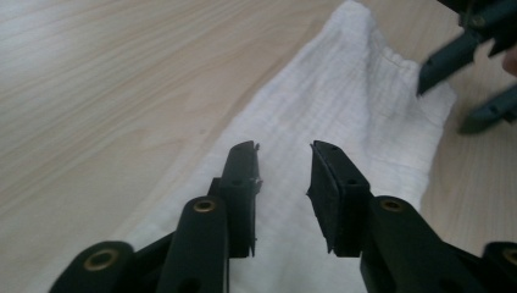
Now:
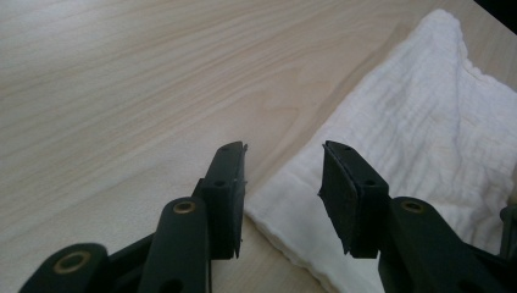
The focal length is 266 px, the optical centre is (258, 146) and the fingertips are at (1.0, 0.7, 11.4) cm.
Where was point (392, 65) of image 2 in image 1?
[287, 73]
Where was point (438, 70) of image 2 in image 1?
[347, 67]
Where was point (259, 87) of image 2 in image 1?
[135, 125]
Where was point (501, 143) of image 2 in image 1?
[420, 134]
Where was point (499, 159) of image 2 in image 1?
[416, 153]
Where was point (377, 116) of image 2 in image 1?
[264, 136]
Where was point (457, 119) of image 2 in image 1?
[368, 117]
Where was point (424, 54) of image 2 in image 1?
[332, 52]
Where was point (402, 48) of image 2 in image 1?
[303, 51]
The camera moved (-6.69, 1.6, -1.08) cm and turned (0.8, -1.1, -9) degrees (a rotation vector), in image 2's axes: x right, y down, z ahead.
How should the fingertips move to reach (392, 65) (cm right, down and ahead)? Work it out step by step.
Same point in image 1: (287, 73)
Lens distortion: small
Without the rotation = (287, 73) rotated by (-0.8, 1.1, 9) degrees = (303, 83)
Shift in x = 303 - 392 = -89 px
Pixels from centre = 303 - 258 = 45 px
Depth = (focal length * move right - pixels from centre * move ahead) / shift = (266 * (-6.69) - 45 * (-1.08)) / (-89) = (-1779.54 - (-48.6)) / (-89) = -1730.94 / (-89) = 19.4 cm
Right of the camera = (x - centre x) * depth / focal length = (392 - 258) * 19.4 / 266 = 9.8 cm
Down from the camera = (y - centre y) * depth / focal length = (65 - 146) * 19.4 / 266 = -5.9 cm
Offset = (right, down, depth) - fingertips = (9.8, -5.9, 19.4) - (1.0, 0.7, 11.4) = (8.8, -6.6, 8.0) cm
Is that point where the fingertips would close? no
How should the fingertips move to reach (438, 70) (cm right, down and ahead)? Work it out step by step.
Same point in image 1: (347, 67)
Lens distortion: small
Without the rotation = (347, 67) rotated by (-0.8, 1.1, 9) degrees = (363, 86)
Shift in x = 363 - 438 = -75 px
Pixels from centre = 363 - 258 = 105 px
Depth = (focal length * move right - pixels from centre * move ahead) / shift = (266 * (-6.69) - 105 * (-1.08)) / (-75) = (-1779.54 - (-113.4)) / (-75) = -1666.14 / (-75) = 22.2 cm
Right of the camera ~ 15.2 cm
Down from the camera ~ -6.5 cm
Offset = (right, down, depth) - fingertips = (15.2, -6.5, 22.2) - (1.0, 0.7, 11.4) = (14.2, -7.2, 10.8) cm
Is that point where the fingertips would close? no
